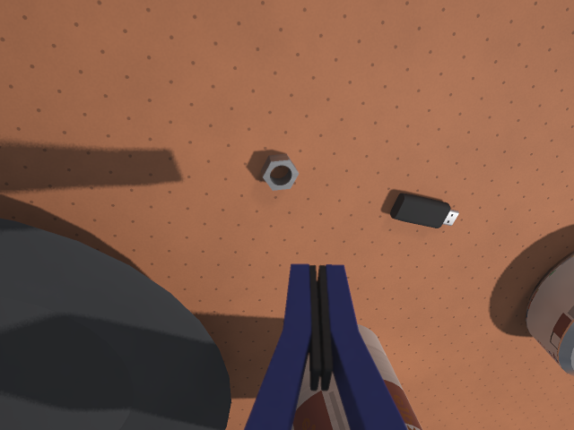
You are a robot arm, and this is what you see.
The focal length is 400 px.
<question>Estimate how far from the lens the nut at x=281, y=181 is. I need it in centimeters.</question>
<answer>16.8</answer>
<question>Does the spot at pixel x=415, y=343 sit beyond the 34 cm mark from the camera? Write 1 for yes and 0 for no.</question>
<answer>0</answer>
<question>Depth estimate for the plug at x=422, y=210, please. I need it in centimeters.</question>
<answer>18.5</answer>
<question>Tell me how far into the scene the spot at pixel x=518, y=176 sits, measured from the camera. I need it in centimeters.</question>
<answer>19.3</answer>
